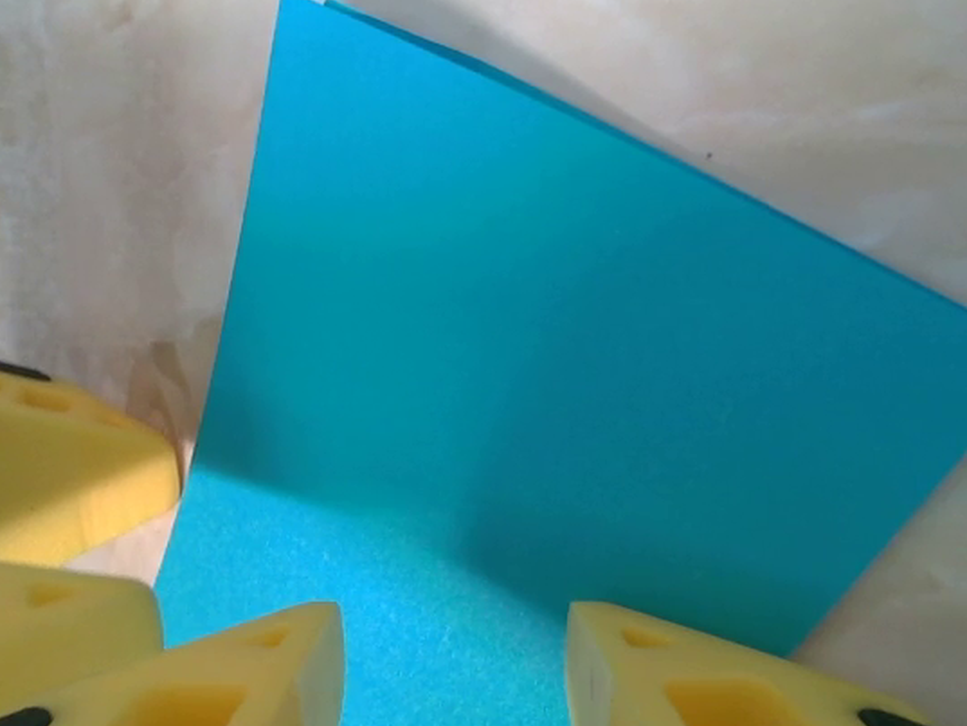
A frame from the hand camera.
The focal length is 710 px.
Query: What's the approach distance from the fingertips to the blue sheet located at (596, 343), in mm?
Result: 10 millimetres more.
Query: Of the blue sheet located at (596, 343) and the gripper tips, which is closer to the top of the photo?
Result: The blue sheet located at (596, 343) is closer to the top edge than the gripper tips.
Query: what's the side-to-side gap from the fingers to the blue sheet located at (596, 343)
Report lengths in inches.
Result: Estimate: 0.7 inches to the right.
